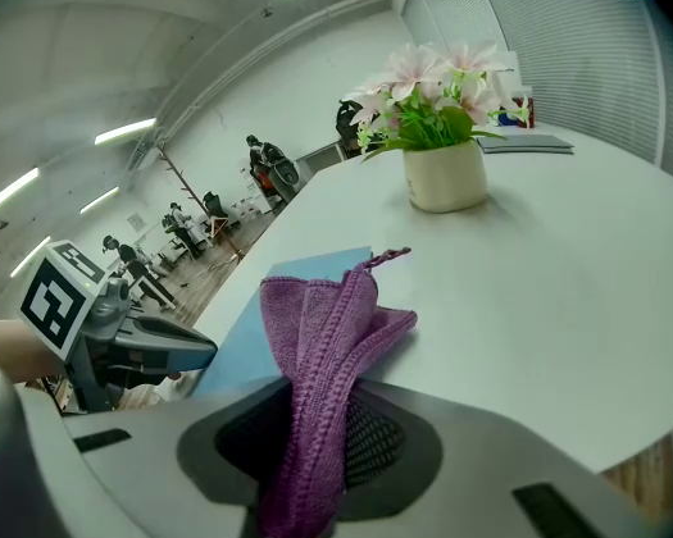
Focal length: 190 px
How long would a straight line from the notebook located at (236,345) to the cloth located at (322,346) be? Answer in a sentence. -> I get 13.3 centimeters.
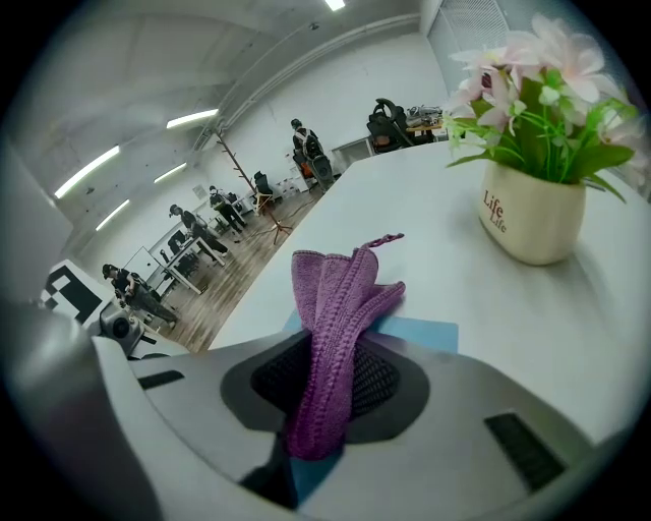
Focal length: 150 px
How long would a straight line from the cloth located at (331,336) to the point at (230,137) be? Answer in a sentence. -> I get 629.7 centimeters.
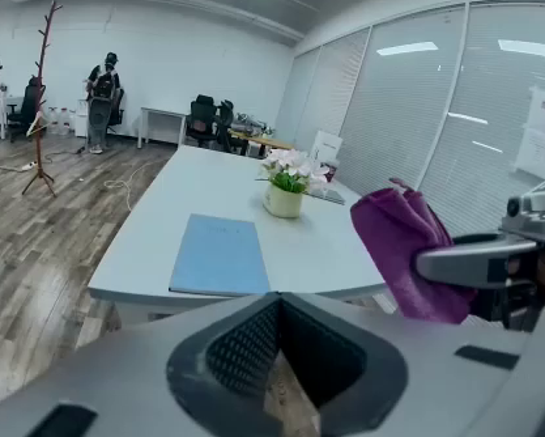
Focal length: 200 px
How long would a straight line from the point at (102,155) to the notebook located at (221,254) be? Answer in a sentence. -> I get 353.0 centimeters.
